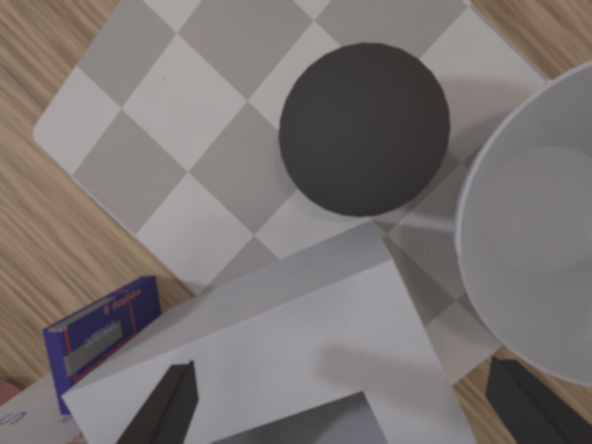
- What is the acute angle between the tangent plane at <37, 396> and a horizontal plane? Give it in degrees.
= 90
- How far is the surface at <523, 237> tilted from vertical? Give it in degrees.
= 90
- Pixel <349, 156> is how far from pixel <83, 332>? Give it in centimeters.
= 13.1
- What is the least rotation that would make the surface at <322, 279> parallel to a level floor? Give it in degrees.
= 90
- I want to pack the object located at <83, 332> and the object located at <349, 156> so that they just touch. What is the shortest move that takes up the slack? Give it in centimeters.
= 10.4
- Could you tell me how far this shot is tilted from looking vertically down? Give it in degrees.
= 12
